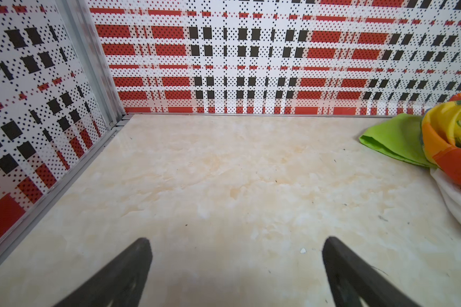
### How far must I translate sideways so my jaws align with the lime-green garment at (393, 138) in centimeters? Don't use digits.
right thirty-two centimetres

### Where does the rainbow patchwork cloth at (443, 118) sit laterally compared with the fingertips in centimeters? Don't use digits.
right thirty-four centimetres

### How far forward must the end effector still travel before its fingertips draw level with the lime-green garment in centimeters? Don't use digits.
twenty-six centimetres

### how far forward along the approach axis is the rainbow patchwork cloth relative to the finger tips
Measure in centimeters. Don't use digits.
twenty-one centimetres

